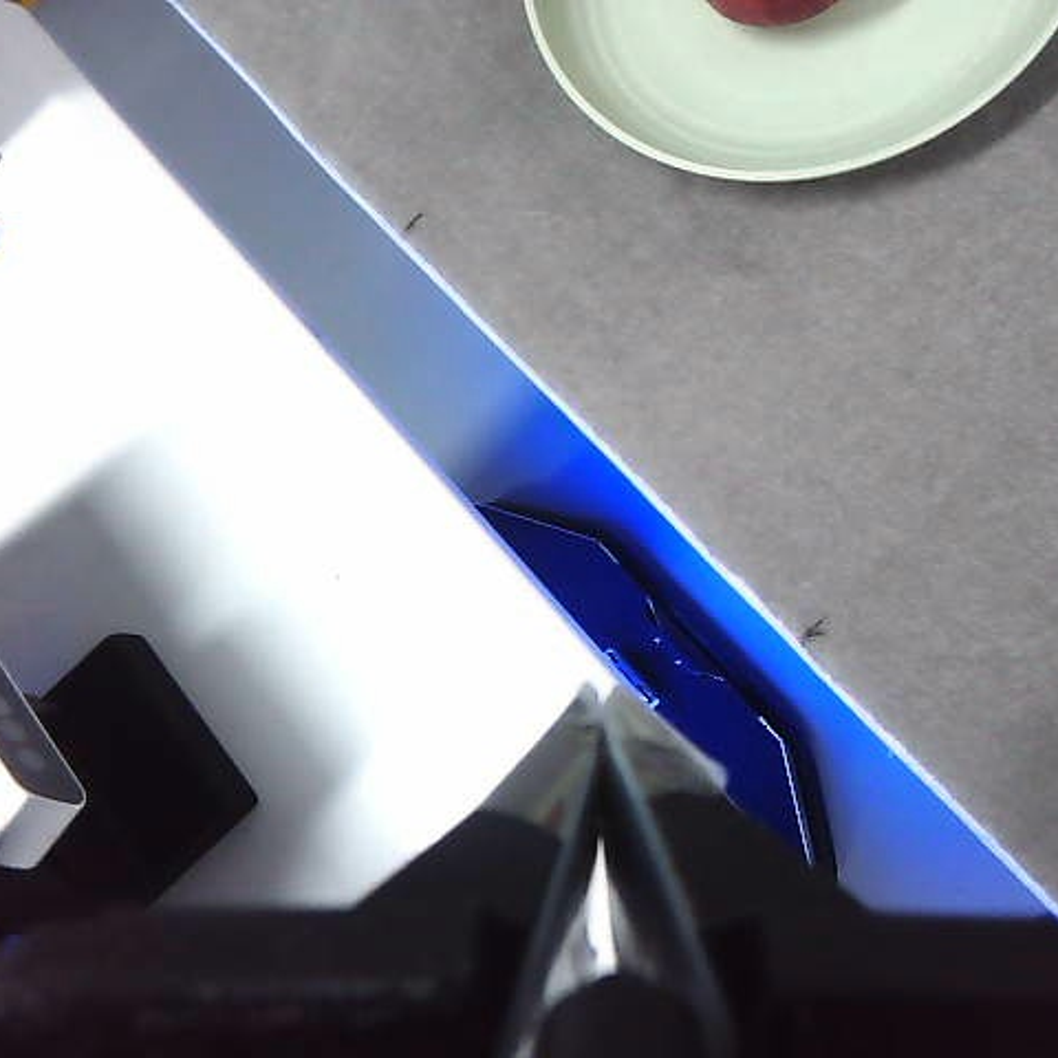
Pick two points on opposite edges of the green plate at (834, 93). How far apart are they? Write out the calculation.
Physical span ≈ 15.0 cm
Edge pixels: (565, 90), (1001, 90)
Span in the image = 1001 - 565 = 436 px
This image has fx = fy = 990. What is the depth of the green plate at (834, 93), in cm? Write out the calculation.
Distance = focal length * physical span / span in the image = 990 * 15.0 / 436 = 34.1 cm
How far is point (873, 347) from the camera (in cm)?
33.8
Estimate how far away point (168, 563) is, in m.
0.38
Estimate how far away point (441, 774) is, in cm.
34.5
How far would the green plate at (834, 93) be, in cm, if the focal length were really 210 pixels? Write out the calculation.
Distance = focal length * physical span / span in the image = 210 * 15.0 / 436 = 7.2 cm
